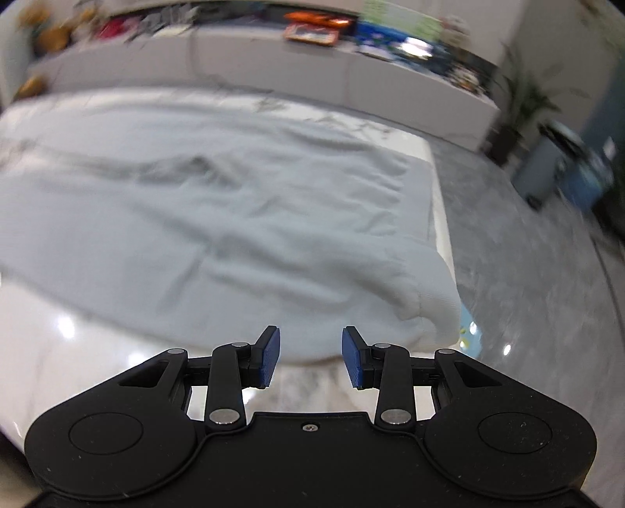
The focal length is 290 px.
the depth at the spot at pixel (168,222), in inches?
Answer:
about 11.0 in
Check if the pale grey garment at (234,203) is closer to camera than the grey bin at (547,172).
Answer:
yes
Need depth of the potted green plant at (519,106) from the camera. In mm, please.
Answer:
about 1076 mm
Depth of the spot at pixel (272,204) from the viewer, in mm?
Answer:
about 315 mm
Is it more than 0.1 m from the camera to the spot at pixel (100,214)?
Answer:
yes
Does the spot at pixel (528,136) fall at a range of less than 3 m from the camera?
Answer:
yes
